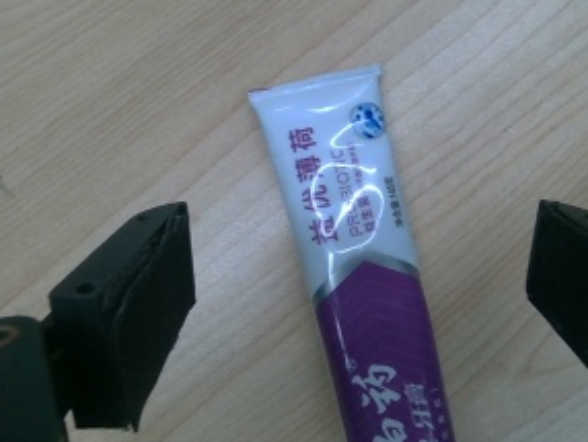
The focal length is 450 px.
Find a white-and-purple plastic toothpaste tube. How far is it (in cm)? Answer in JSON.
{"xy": [319, 114], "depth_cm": 14.8}
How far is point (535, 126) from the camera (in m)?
0.15
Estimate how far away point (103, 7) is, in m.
0.17
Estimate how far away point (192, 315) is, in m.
0.16
